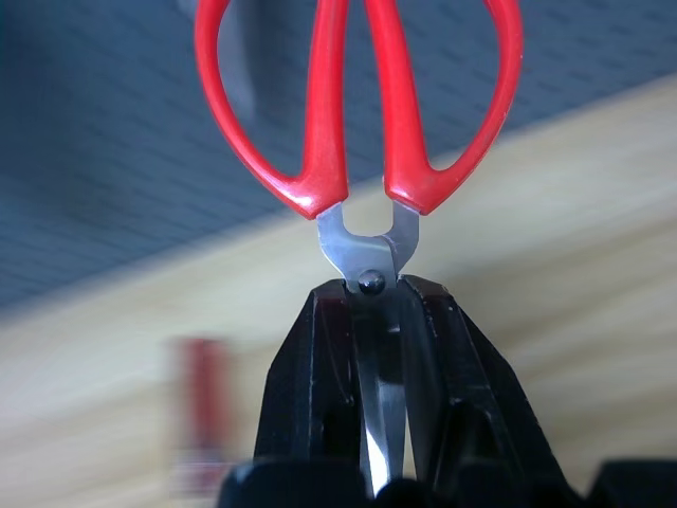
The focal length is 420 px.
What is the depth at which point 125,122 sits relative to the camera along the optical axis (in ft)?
0.833

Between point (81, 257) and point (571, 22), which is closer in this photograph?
point (571, 22)

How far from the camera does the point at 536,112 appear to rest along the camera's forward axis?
309mm

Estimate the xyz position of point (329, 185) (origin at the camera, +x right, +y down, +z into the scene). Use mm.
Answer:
(-2, -16, 94)

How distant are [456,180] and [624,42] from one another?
28.4 cm

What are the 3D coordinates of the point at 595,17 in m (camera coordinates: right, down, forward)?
(0.166, -0.155, 0.264)

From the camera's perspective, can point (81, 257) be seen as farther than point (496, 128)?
Yes

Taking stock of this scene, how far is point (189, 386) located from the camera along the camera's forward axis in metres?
0.254

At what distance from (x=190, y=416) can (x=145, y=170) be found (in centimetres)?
16.4

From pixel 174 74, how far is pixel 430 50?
6.12 inches

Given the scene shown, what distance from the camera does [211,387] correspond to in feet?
0.851

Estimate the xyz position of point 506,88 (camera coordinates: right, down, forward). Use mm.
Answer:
(41, -41, 100)

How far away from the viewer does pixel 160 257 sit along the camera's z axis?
0.341 metres

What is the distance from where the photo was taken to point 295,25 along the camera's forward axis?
0.233m

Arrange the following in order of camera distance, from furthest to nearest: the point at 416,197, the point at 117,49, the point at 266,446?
the point at 117,49 > the point at 416,197 > the point at 266,446

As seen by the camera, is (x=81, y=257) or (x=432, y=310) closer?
(x=432, y=310)

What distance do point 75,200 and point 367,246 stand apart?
27.4cm

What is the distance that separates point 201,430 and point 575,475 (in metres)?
0.194

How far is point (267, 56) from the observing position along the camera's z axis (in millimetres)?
241

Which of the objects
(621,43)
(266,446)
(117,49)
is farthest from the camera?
(621,43)

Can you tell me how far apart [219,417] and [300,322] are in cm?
19.6

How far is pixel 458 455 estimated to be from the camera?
2.67 inches

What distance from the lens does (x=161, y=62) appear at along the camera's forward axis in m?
0.233
